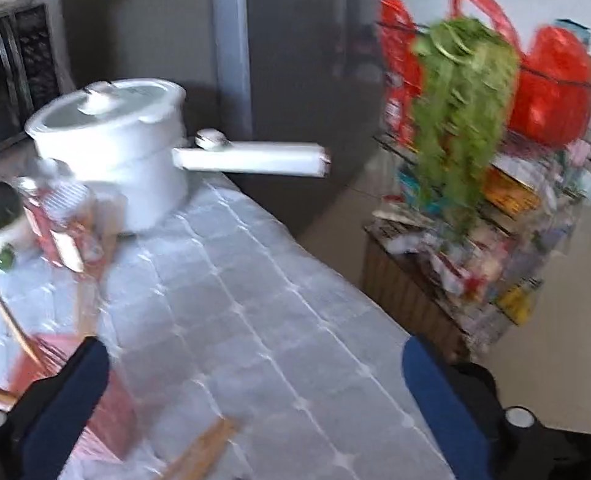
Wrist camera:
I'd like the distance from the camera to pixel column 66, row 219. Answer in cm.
I'd estimate 37.6 cm.

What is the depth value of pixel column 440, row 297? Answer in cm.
Roughly 56.7 cm.

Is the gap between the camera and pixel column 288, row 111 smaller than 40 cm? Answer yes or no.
No.

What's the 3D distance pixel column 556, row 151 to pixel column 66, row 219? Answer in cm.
approx 63.5 cm

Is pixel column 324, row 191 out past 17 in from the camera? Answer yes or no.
Yes.

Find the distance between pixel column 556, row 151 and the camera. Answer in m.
Estimated at 0.422 m.

